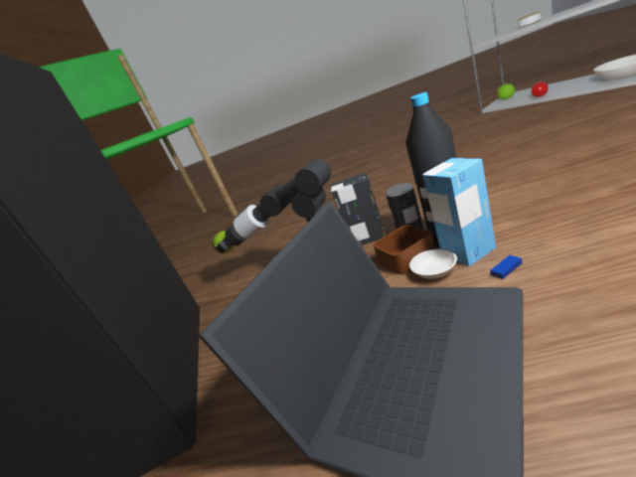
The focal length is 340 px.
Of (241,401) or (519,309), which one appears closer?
(519,309)

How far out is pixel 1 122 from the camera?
0.409 meters

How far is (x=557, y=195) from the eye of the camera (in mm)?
747

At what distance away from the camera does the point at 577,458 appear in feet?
1.071

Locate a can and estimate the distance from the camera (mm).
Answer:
[403, 206], 770 mm

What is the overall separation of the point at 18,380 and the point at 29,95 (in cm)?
41.2

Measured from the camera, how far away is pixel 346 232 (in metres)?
0.612

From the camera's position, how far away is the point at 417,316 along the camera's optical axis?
1.821 feet

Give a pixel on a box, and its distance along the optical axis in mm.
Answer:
(461, 209), 594 mm

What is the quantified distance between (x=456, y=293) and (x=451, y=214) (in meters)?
0.144

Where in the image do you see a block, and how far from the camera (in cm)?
[506,266], 58.2 cm

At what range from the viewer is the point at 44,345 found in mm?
395

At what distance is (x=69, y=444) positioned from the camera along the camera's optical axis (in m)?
0.440

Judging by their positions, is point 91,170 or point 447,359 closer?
point 447,359

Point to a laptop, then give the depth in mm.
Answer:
(378,362), 500 mm

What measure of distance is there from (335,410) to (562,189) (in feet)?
2.309

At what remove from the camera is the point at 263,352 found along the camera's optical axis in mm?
412

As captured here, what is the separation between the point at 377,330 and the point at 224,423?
0.920 ft

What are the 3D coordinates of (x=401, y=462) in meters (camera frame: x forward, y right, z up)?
(0.368, 0.092, -0.245)

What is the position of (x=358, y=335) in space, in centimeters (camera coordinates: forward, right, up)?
(54.3, 6.5, -15.6)

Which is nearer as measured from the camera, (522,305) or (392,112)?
(522,305)
